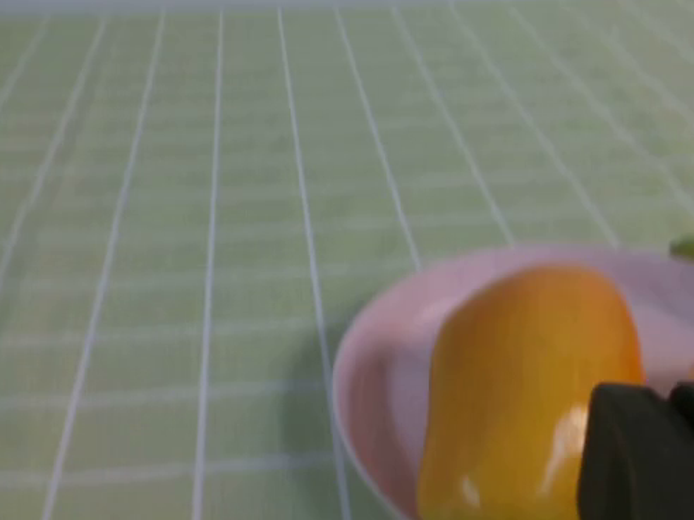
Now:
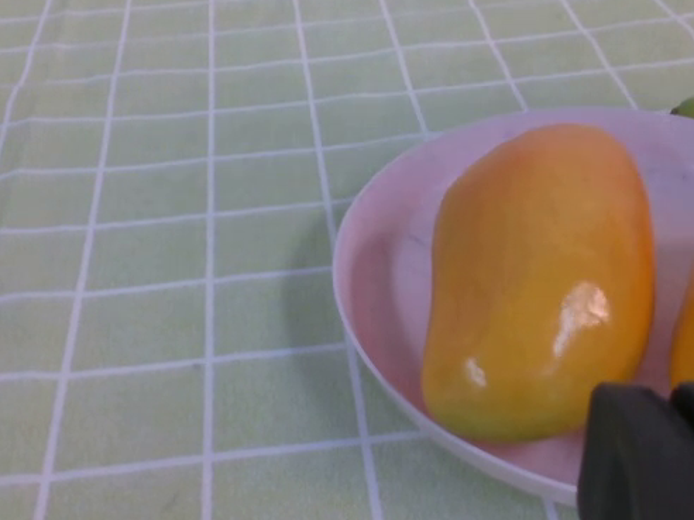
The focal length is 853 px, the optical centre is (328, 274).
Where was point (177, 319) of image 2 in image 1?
[170, 427]
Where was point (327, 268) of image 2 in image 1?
[320, 381]
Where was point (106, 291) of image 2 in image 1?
[101, 398]
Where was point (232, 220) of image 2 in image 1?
[228, 334]
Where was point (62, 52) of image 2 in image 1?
[72, 175]
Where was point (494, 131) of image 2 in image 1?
[483, 257]
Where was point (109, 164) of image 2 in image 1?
[110, 278]
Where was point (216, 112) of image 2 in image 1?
[216, 234]
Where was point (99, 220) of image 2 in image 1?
[97, 331]
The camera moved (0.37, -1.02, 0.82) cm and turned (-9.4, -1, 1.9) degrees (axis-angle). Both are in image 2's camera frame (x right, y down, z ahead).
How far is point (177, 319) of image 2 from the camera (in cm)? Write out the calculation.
Match in image 1: (170, 427)
Lens distortion: small
With the camera's turn undone = (170, 427) rotated by (9.4, 1, -1.9) degrees = (191, 290)
Disparity in y = 290 - 319 = -29 px
Pixels from centre = 290 - 274 = 16 px
Depth = (focal length · move down - pixels from centre · move ahead) / disparity = (853 · (-1.02) - 16 · 0.82) / (-29) = (-870.06 - 13.12) / (-29) = -883.18 / (-29) = 30.5 cm
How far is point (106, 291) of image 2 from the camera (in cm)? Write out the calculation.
Match in image 1: (101, 398)
Lens distortion: small
With the camera's turn undone = (101, 398) rotated by (9.4, 1, -1.9) degrees = (121, 264)
Disparity in y = 264 - 291 = -27 px
Pixels from centre = 264 - 274 = -10 px
Depth = (focal length · move down - pixels from centre · move ahead) / disparity = (853 · (-1.02) - (-10) · 0.82) / (-27) = (-870.06 - (-8.2)) / (-27) = -861.86 / (-27) = 31.9 cm
